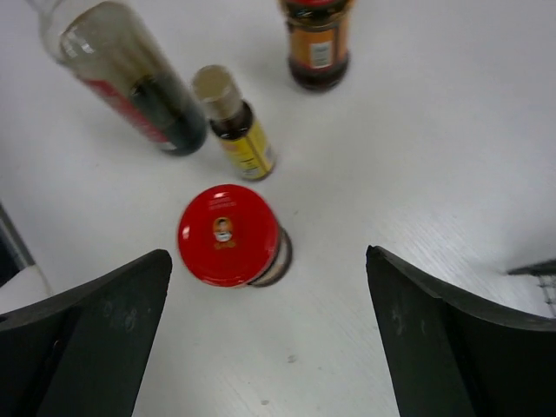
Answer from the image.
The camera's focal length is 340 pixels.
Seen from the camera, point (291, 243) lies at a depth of 34 centimetres.
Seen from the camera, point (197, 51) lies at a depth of 41 centimetres.
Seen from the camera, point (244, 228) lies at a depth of 21 centimetres.
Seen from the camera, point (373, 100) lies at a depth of 37 centimetres.
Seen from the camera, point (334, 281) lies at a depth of 33 centimetres.
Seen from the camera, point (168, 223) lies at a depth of 36 centimetres.
